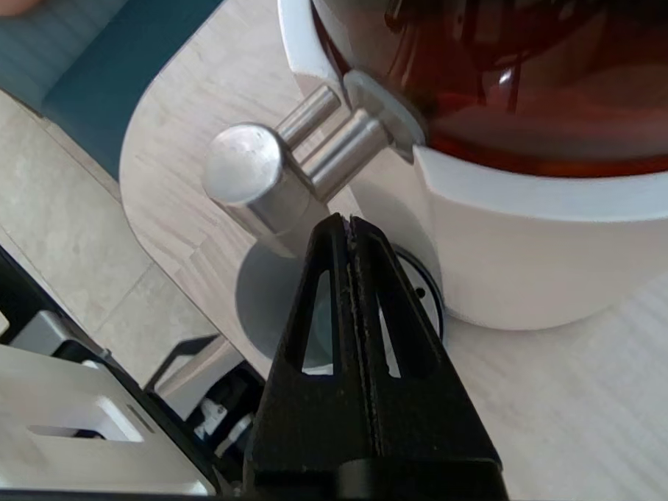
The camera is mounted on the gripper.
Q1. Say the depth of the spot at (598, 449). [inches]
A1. ~12.3 in

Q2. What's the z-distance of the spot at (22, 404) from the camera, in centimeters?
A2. ~32.1 cm

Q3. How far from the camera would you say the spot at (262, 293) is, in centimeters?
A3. ~23.7 cm

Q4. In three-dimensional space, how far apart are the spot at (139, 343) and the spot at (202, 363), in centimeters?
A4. ~45.6 cm

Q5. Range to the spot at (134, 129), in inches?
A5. ~18.9 in

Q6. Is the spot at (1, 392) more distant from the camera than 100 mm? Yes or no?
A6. yes

